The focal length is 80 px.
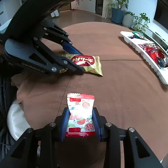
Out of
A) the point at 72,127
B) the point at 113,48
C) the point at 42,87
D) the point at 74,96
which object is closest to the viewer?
the point at 72,127

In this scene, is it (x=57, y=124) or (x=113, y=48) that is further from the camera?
(x=113, y=48)

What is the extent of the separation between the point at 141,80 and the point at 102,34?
21.4cm

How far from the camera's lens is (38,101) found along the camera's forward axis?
0.128 m

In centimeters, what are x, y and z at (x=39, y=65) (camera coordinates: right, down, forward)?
(-6.1, -2.7, 9.5)

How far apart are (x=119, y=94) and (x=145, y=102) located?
0.065 meters

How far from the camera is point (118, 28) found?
324mm

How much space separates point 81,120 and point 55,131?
0.152 feet

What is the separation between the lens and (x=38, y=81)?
150mm

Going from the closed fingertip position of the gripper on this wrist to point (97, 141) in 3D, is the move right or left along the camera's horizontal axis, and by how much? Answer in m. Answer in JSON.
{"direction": "right", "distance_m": 0.025}

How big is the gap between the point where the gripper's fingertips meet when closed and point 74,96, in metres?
0.029

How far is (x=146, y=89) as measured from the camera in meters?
0.140

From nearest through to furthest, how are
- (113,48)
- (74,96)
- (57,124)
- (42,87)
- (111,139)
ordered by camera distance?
1. (111,139)
2. (57,124)
3. (74,96)
4. (42,87)
5. (113,48)

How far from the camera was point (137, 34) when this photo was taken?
21.0 cm

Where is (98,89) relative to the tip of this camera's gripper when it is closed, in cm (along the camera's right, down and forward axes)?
(2.9, -3.6, 1.1)

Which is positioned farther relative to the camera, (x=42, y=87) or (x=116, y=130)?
(x=42, y=87)

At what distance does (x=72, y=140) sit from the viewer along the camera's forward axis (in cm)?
9.4

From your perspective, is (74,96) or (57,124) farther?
(74,96)

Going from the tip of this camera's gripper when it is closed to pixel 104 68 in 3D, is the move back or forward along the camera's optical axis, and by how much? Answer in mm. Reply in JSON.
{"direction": "forward", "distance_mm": 36}

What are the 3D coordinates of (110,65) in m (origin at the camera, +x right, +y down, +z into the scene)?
(0.060, -0.042, 0.167)

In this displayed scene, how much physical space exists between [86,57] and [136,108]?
0.451 ft

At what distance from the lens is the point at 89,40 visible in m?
0.224

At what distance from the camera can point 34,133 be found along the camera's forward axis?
59 millimetres

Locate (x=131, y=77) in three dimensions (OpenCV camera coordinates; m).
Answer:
(0.107, -0.017, 0.154)

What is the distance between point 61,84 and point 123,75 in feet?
0.421

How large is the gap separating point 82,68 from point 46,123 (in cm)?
11.6

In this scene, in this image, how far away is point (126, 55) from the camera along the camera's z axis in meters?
0.193
